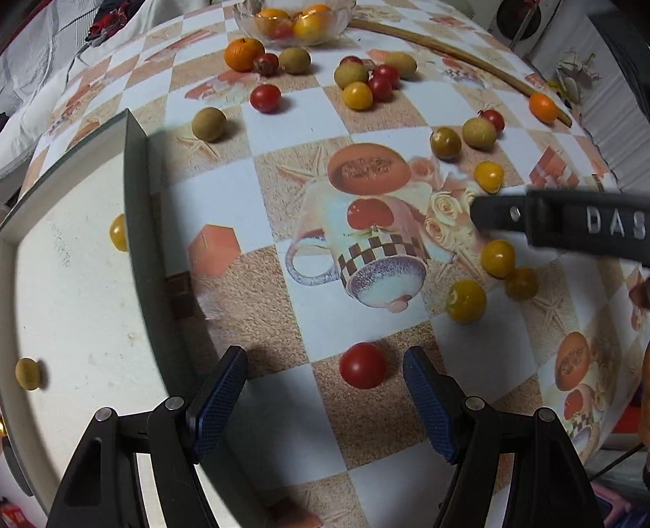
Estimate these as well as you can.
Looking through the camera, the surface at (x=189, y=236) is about 13.9 centimetres away.
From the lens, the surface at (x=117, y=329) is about 11.6 centimetres away.
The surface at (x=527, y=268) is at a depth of 12.4 centimetres.
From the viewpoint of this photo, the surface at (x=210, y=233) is 14.0 centimetres away.
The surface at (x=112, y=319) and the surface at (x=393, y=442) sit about 17.2 centimetres from each other.
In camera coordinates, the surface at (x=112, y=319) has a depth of 11.8 centimetres.
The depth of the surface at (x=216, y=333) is 12.4 centimetres.
